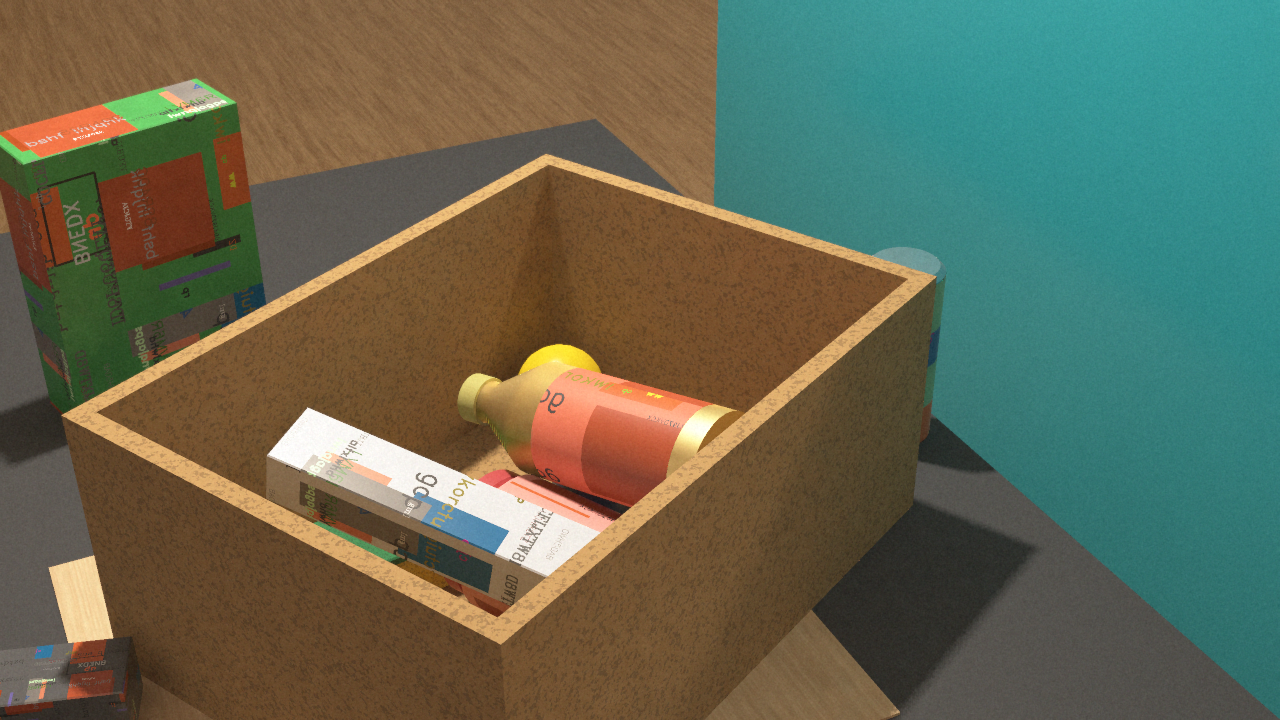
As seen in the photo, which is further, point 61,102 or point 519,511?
point 61,102

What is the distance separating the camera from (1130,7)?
41.98 inches

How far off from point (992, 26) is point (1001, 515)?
15.30 inches

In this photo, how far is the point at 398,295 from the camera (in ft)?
3.313

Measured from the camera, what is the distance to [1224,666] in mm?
1135

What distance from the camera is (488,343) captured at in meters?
1.104

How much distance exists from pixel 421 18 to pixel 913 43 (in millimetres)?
2664

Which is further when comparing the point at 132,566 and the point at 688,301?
the point at 688,301

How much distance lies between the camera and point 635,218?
1069mm

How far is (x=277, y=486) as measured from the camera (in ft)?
2.832

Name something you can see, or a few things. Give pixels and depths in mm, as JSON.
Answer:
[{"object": "box", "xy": [419, 508], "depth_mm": 841}]

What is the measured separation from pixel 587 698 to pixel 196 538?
0.703 feet

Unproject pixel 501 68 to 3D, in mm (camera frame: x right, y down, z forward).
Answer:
(-304, -641, 3535)

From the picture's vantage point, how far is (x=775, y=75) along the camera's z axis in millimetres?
1530

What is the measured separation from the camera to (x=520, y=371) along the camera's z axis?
1101 mm

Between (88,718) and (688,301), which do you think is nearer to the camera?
(88,718)

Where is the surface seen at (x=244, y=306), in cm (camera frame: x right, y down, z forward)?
(-28.7, -3.9, 116.6)

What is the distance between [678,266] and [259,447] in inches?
11.73
